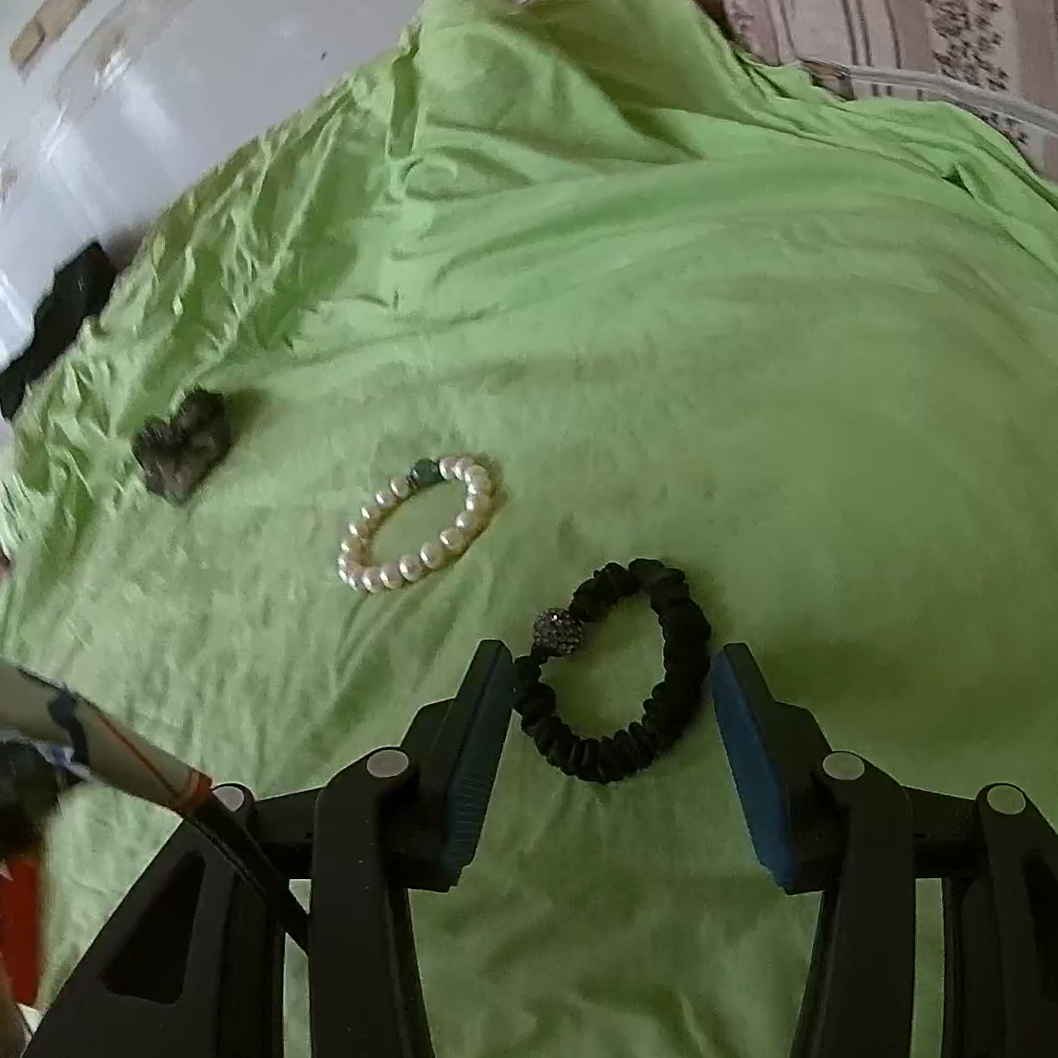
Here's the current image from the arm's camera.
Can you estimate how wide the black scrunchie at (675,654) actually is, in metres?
~0.055 m
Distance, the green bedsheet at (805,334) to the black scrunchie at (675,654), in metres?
~0.113 m
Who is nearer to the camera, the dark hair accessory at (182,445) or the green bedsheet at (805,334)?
the green bedsheet
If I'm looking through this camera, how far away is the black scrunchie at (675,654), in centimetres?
~13.3 cm
